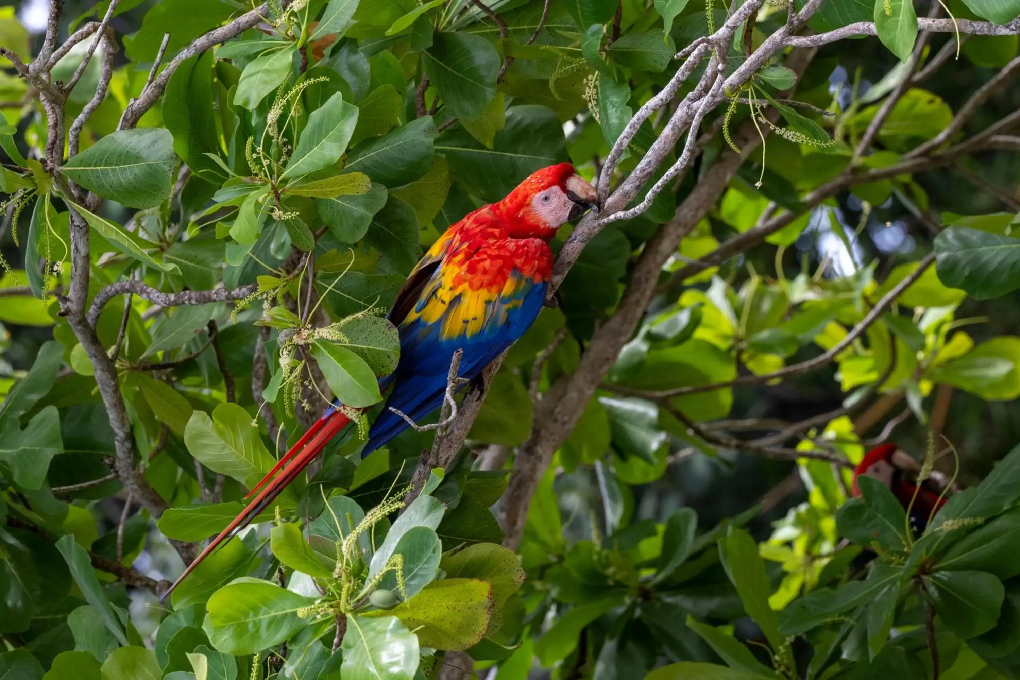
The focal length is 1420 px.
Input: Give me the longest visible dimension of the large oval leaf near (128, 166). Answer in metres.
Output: 0.15 meters
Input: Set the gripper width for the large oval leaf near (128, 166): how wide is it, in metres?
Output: 0.10 meters
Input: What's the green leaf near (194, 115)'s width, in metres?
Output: 0.07 meters
